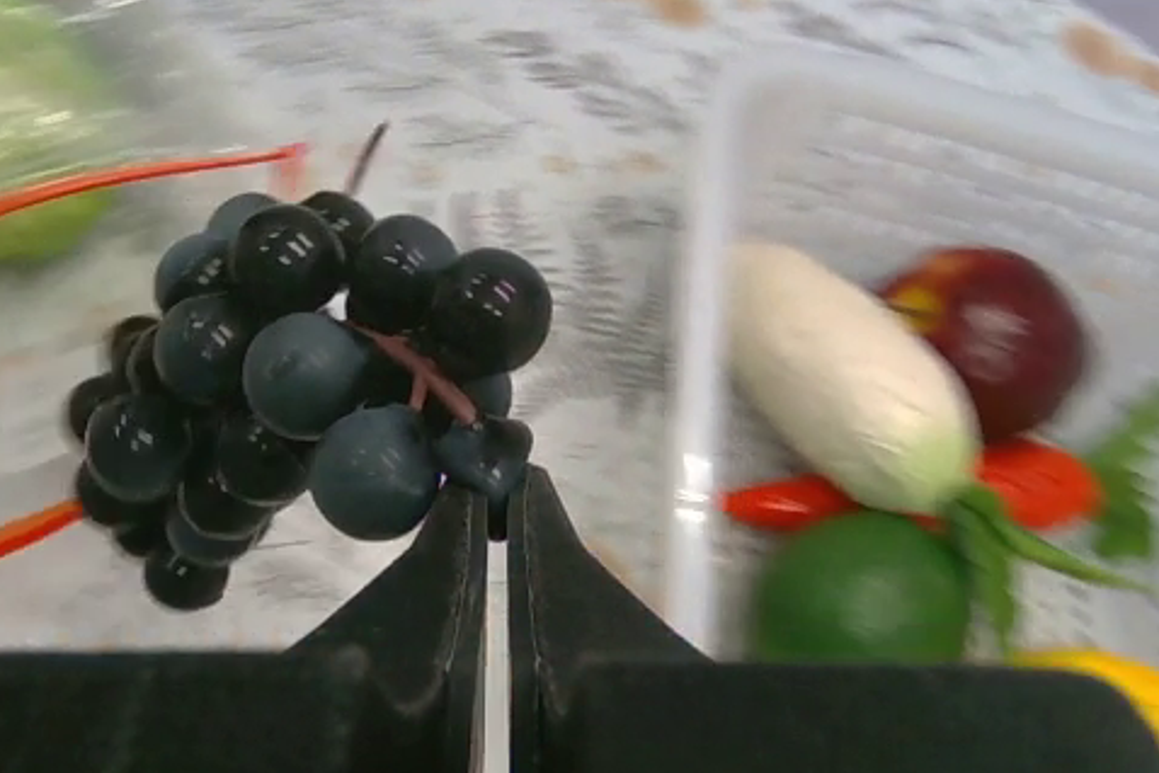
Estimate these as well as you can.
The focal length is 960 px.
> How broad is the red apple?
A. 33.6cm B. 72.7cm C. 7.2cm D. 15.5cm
C
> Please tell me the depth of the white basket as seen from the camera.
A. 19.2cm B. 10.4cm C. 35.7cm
C
